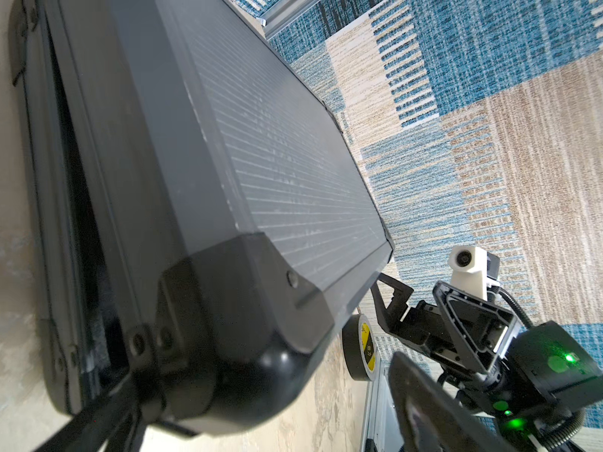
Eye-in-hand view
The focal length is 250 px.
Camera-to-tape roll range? 45.4 cm
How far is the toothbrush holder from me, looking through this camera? Toothbrush holder not found
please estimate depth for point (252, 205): 8.4 cm
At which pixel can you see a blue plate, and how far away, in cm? Not found
